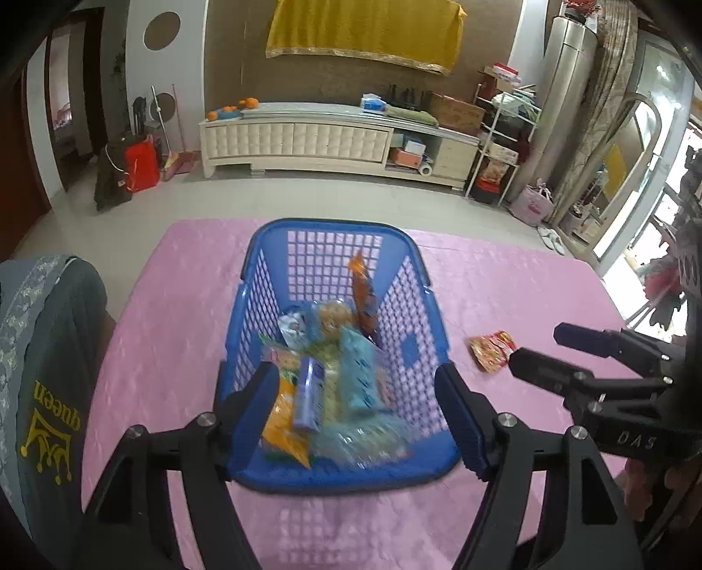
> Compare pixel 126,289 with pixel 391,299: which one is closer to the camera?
pixel 391,299
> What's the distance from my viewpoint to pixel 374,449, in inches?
7.7
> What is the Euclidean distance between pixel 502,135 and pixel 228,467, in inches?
70.5
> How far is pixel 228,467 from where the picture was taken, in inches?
2.4
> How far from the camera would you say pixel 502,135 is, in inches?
48.5
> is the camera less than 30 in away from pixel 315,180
no
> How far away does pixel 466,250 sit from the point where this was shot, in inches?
20.9
